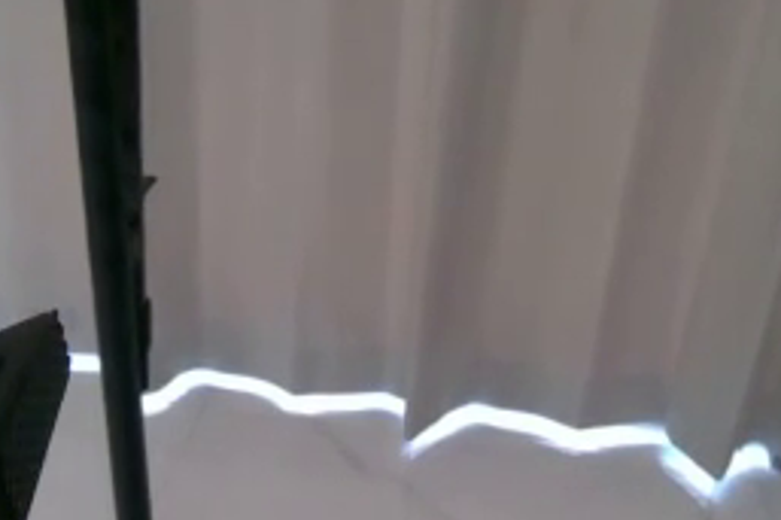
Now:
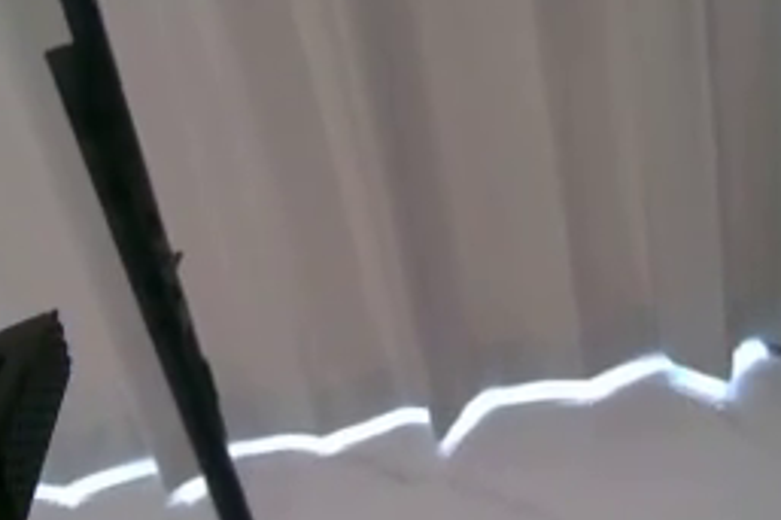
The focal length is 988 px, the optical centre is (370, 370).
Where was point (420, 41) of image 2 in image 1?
[524, 25]
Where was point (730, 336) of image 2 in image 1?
[738, 435]
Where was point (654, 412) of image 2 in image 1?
[636, 486]
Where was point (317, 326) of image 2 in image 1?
[324, 283]
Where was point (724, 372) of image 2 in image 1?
[719, 469]
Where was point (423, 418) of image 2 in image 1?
[400, 410]
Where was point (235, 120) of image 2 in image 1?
[306, 44]
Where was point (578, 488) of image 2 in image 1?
out of view
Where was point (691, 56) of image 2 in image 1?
out of view
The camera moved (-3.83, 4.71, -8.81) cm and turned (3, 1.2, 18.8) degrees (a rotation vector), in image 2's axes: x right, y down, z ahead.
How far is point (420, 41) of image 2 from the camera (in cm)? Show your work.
Match in image 1: (524, 25)
Lens distortion: small
Without the rotation = (524, 25) rotated by (-3, -1.2, -18.8) degrees = (392, 55)
Parallax in x = 392 − 420 = -28 px
Pixels from centre = 392 − 370 = 22 px
Depth = (focal length × move right − pixels from centre × move ahead) ÷ parallax = (988 × (-3.83) − 22 × (-8.81)) ÷ (-28) = (-3784.04 − (-193.82)) ÷ (-28) = -3590.22 ÷ (-28) = 128.2 cm
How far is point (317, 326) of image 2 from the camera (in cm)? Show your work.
Match in image 1: (324, 283)
Lens distortion: small
Without the rotation = (324, 283) rotated by (-3, -1.2, -18.8) degrees = (287, 357)
Parallax in y = 357 − 326 = 31 px
Pixels from centre = 357 − 370 = -13 px
Depth = (focal length × move down − pixels from centre × move ahead) ÷ parallax = (988 × 4.71 − (-13) × (-8.81)) ÷ 31 = (4653.48 − 114.53) ÷ 31 = 4538.95 ÷ 31 = 146.4 cm
